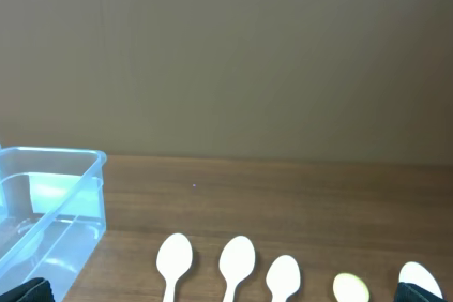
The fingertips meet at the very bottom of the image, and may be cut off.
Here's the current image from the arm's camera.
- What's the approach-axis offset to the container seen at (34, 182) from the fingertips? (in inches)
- 12.1in
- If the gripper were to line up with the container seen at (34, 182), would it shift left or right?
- left
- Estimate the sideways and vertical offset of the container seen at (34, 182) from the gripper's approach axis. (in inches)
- 9.2in to the left and 4.7in down
